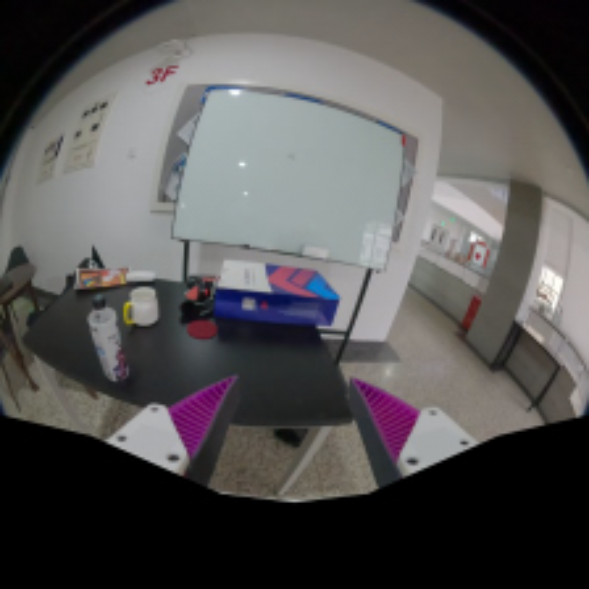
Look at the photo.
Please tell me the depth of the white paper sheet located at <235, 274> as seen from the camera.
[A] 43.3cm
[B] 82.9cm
[B] 82.9cm

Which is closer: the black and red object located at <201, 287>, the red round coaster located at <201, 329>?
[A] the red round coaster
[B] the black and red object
[A] the red round coaster

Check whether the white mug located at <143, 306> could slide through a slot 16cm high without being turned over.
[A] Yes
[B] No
[A] Yes

